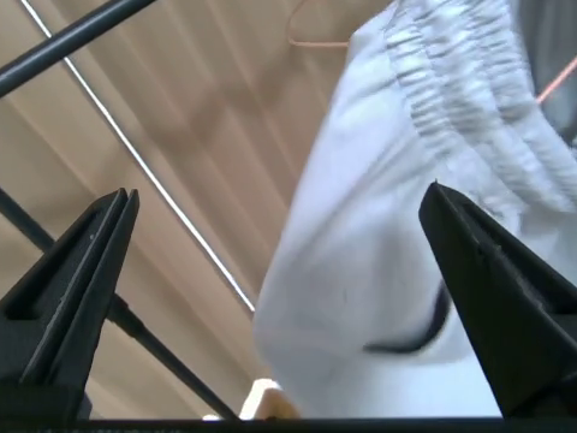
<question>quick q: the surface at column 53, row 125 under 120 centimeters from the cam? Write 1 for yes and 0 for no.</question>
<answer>1</answer>
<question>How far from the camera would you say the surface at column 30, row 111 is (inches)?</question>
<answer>around 21.5 inches</answer>
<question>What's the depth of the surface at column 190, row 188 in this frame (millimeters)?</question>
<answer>around 748 millimeters</answer>
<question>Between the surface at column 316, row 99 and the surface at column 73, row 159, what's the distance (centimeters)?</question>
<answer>around 46.5 centimeters</answer>
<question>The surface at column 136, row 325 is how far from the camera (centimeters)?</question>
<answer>around 54.9 centimeters</answer>
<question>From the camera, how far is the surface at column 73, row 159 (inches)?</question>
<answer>around 23.9 inches</answer>
